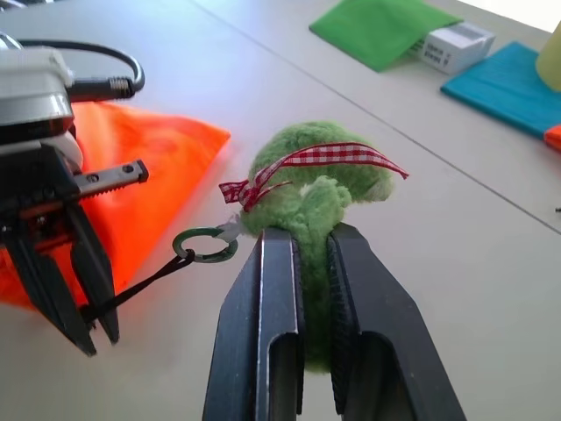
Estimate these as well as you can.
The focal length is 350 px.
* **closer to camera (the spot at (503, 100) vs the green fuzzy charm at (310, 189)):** green fuzzy charm at (310, 189)
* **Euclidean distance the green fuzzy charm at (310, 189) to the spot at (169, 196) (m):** 0.20
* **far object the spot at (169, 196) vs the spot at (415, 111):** spot at (415, 111)
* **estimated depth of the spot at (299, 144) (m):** 0.11
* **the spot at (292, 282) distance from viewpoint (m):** 0.07
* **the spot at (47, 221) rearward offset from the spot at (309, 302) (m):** 0.09
